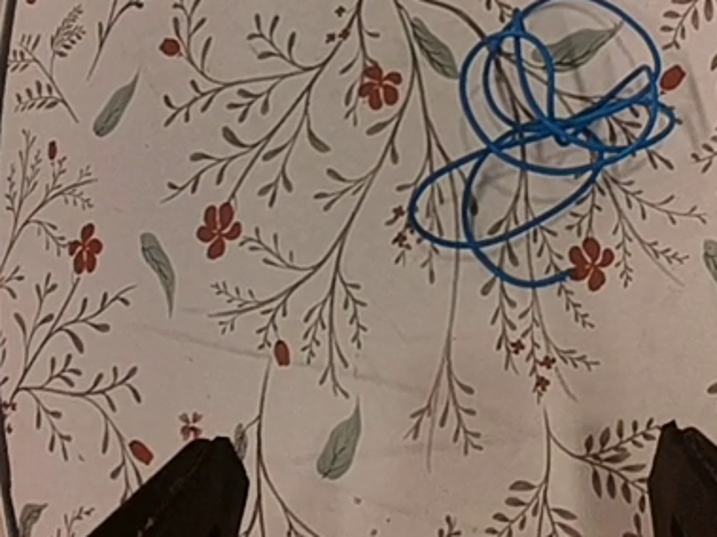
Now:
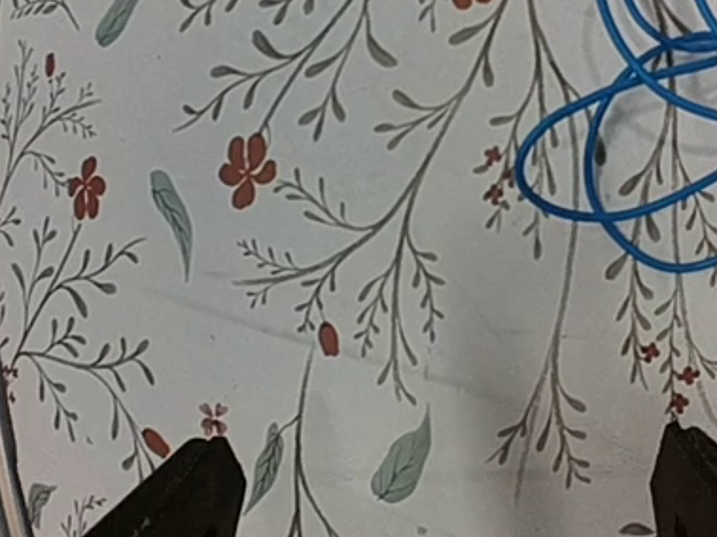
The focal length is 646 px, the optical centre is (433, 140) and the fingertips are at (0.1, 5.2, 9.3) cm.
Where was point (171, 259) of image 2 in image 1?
[157, 301]
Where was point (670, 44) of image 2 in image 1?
[520, 128]
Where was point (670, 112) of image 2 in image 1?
[523, 175]
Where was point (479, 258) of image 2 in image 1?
[391, 285]
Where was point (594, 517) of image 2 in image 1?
[489, 477]
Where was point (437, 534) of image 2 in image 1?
[369, 502]
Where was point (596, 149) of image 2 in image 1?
[470, 204]
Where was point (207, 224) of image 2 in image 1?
[187, 272]
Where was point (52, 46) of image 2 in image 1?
[53, 135]
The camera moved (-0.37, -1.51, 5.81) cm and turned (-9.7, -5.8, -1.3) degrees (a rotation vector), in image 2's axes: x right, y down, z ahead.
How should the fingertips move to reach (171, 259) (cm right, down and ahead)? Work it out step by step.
Same point in image 1: (157, 301)
Lens distortion: too large to triangulate
Depth by eye ~ 16.7 cm
Right of the camera ~ -7.3 cm
Down from the camera ~ 3.3 cm
Offset = (right, down, depth) - fingertips = (-7.3, 3.3, 16.7) - (0.1, 5.2, 9.3) = (-7.4, -1.9, 7.4) cm
Between the fingers? no
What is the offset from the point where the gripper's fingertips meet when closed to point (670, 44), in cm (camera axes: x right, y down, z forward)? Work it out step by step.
Same point in image 1: (520, 128)
Lens distortion: too large to triangulate
Depth by eye ~ 12.6 cm
Right of the camera ~ 4.9 cm
Down from the camera ~ -2.0 cm
Offset = (right, down, depth) - fingertips = (4.9, -2.0, 12.6) - (0.1, 5.2, 9.3) = (4.8, -7.2, 3.3) cm
Between the fingers? no
